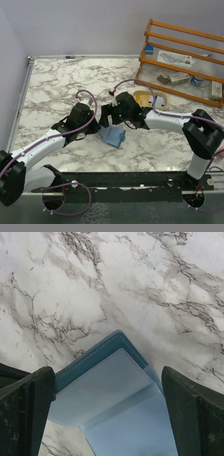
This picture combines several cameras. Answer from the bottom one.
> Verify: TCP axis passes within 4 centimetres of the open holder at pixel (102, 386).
yes
